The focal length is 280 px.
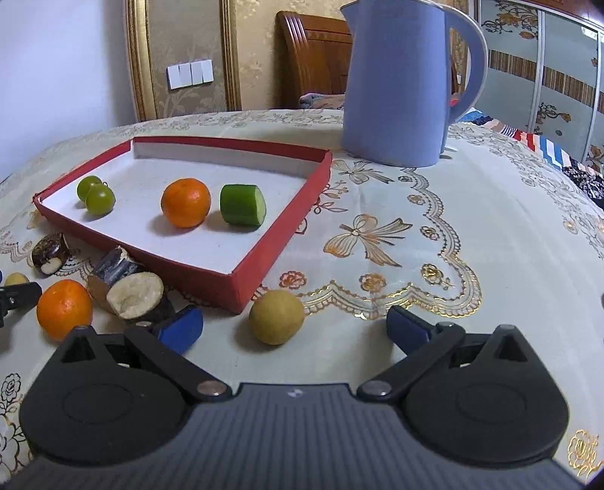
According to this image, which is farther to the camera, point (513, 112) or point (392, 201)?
point (513, 112)

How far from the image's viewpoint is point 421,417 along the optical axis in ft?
0.144

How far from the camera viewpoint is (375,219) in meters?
0.237

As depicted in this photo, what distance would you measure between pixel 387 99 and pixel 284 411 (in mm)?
345

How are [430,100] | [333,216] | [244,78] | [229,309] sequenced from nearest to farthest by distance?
[229,309] < [333,216] < [430,100] < [244,78]

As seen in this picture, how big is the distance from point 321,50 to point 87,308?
1.322 m

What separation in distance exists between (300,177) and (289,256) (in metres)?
0.123

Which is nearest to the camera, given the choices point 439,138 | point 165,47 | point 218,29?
point 439,138

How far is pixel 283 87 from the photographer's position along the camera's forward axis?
1141mm

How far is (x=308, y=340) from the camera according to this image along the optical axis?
14.8cm

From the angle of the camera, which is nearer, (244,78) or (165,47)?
(165,47)

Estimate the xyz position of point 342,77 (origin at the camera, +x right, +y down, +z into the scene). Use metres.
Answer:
(0.237, -0.785, 1.191)

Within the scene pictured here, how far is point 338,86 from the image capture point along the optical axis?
1.185 metres

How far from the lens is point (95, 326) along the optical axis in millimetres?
148

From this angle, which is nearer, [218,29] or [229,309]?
[229,309]

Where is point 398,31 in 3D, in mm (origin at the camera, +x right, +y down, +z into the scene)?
(124, -246, 249)

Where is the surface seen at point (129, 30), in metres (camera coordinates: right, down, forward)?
(-0.548, -0.693, 0.618)

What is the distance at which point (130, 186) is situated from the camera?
12.04 inches

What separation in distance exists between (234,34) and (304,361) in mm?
1136

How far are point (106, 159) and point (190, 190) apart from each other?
9.46 inches

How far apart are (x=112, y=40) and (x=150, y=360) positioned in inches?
44.40

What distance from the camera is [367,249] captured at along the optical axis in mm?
205

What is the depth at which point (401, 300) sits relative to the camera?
16.5 centimetres
